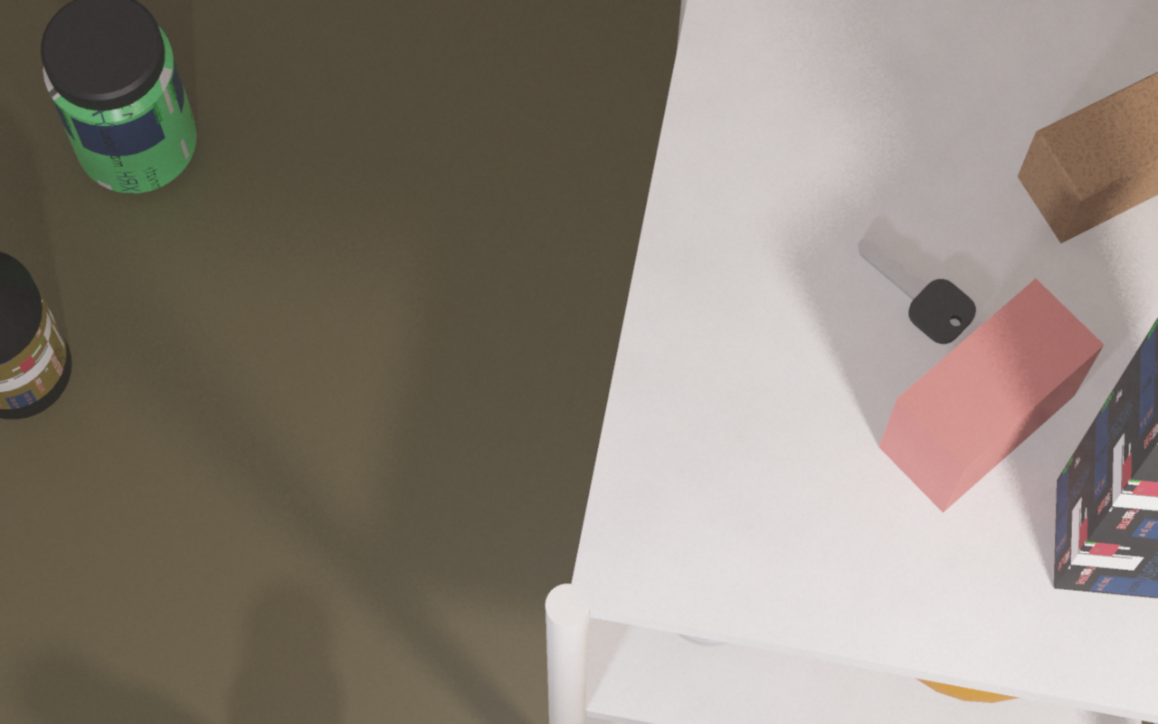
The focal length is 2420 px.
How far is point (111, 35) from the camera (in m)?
1.11
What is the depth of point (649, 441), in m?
0.82
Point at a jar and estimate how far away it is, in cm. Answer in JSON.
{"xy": [118, 93], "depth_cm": 110.0}
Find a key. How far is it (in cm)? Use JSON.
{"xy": [925, 298], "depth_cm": 83.3}
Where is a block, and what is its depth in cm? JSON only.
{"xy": [989, 395], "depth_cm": 77.2}
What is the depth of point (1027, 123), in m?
0.86
